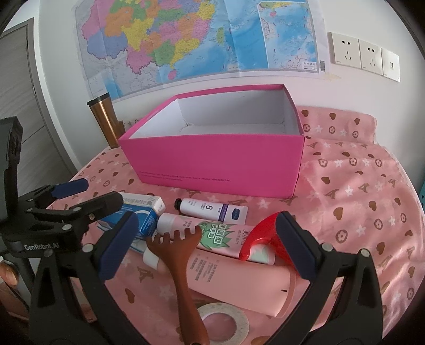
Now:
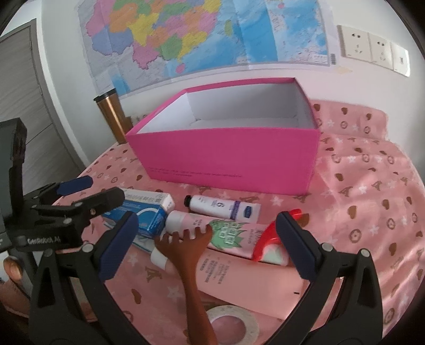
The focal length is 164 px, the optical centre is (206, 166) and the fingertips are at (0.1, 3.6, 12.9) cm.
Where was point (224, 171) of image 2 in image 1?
[213, 176]
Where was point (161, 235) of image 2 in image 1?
[152, 236]
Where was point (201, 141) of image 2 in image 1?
[190, 147]
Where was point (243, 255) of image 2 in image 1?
[231, 255]
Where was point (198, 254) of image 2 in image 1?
[188, 253]
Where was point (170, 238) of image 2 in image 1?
[161, 239]
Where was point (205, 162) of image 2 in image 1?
[194, 167]
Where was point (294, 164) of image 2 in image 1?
[280, 169]
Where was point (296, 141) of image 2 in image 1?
[280, 147]
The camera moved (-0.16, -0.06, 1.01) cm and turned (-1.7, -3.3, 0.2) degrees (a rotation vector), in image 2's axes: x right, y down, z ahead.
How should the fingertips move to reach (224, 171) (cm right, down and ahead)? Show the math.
Match in image 1: (213, 176)
Lens distortion: small
Corrected for the turn = (213, 176) rotated by (1.7, 3.3, -0.2) degrees = (223, 171)
Parallax in x = 223 - 224 = -1 px, too small to triangulate
Depth ~ 22.2 cm
Right of the camera = (x - centre x) * depth / focal length = (224 - 206) * 22.2 / 164 = 2.4 cm
Down from the camera = (y - centre y) * depth / focal length = (171 - 166) * 22.2 / 164 = 0.7 cm
From the fingertips = (right, down, depth) - fingertips = (2.4, 0.7, 22.2) - (0.1, 3.6, 12.9) = (2.3, -2.9, 9.3) cm
Between the fingers? no
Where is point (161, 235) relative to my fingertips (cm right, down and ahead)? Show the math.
Match in image 1: (152, 236)
Lens distortion: too large to triangulate
Depth ~ 18.2 cm
Right of the camera ~ -5.5 cm
Down from the camera ~ 8.5 cm
From the fingertips = (right, down, depth) - fingertips = (-5.5, 8.5, 18.2) - (0.1, 3.6, 12.9) = (-5.6, 4.9, 5.3) cm
Between the fingers? no
